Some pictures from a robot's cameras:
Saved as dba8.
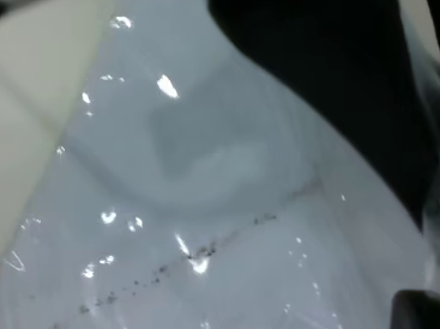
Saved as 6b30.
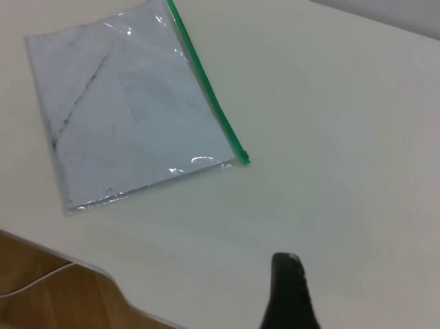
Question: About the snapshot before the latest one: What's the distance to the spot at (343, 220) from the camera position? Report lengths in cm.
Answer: 26.5 centimetres.

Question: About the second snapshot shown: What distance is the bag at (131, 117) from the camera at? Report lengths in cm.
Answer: 57.8 centimetres.

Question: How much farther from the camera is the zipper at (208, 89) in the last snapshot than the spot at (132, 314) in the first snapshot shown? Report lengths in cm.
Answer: 34.4 centimetres.

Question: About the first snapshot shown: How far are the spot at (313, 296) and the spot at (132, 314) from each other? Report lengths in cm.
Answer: 6.7 centimetres.

